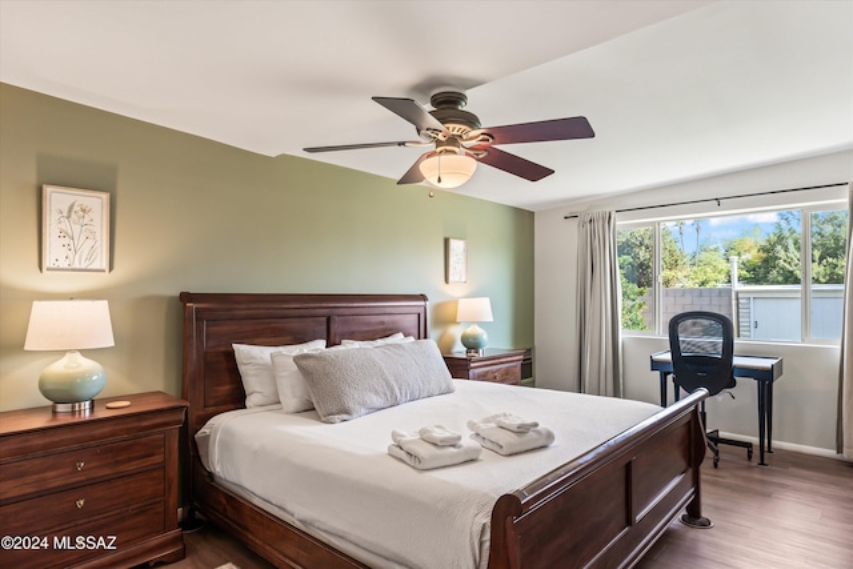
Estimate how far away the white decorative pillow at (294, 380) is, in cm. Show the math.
Edge pixels: (296, 350), (296, 412)
Physical size ~ 36.0 cm
Size in the image = 412 - 350 = 62 px
Focal length ~ 500 px
Distance from the camera = focal length * physical size / size in the image = 500 * 36.0 / 62 = 290.3 cm
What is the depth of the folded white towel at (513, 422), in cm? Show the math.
Edge pixels: (486, 416), (535, 428)
Physical size ~ 21.4 cm
Size in the image = sqrt((535 - 486)**2 + (428 - 416)**2) = 50 px
Distance from the camera = focal length * physical size / size in the image = 500 * 21.4 / 50 = 214.0 cm
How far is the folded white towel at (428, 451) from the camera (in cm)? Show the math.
Edge pixels: (387, 450), (480, 455)
Physical size ~ 35.5 cm
Size in the image = sqrt((480 - 387)**2 + (455 - 450)**2) = 93 px
Distance from the camera = focal length * physical size / size in the image = 500 * 35.5 / 93 = 190.9 cm
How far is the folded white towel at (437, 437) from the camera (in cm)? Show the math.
Edge pixels: (420, 429), (460, 443)
Physical size ~ 16.7 cm
Size in the image = sqrt((460 - 420)**2 + (443 - 429)**2) = 42 px
Distance from the camera = focal length * physical size / size in the image = 500 * 16.7 / 42 = 198.8 cm
